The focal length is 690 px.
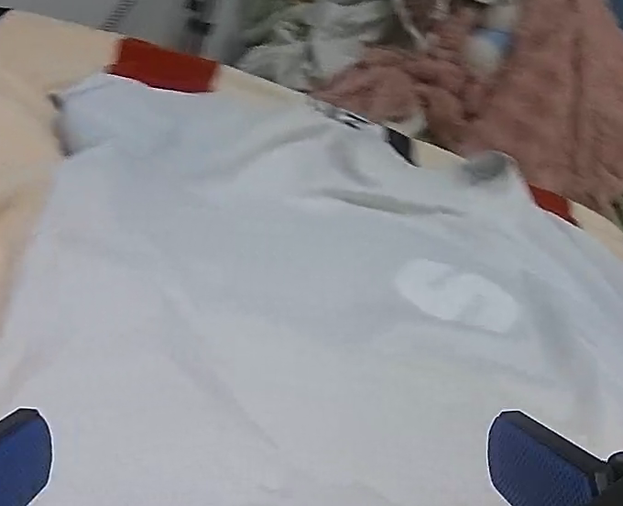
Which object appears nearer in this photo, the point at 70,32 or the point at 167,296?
the point at 167,296

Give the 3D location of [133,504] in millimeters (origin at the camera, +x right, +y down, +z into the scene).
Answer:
(-64, 92, 233)

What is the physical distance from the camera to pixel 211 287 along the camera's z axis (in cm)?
36.8

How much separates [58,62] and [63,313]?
327 millimetres

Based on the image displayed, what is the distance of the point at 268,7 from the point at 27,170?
1.23 m

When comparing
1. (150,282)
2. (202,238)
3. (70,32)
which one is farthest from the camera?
(70,32)

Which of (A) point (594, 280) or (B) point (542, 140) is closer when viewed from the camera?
(A) point (594, 280)

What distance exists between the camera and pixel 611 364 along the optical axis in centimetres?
51.1

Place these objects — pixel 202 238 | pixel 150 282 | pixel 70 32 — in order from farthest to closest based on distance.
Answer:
pixel 70 32 → pixel 202 238 → pixel 150 282

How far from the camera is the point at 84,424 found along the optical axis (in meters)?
0.24

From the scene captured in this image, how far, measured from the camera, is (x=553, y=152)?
1182mm

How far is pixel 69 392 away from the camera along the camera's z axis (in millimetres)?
250

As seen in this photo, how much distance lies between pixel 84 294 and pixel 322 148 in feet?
0.96

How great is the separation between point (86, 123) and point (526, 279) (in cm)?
36.4

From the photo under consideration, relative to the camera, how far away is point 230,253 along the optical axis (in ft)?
1.31

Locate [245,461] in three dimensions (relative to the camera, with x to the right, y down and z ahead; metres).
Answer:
(-0.027, 0.088, 0.278)

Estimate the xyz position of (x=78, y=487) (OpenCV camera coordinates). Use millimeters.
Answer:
(-82, 84, 225)

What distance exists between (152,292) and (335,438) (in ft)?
0.37

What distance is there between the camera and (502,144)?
1.16 m

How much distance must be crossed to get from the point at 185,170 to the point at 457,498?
0.883ft

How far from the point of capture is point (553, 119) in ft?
3.83

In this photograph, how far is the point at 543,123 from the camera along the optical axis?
1.16 metres

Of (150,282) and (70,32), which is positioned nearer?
(150,282)
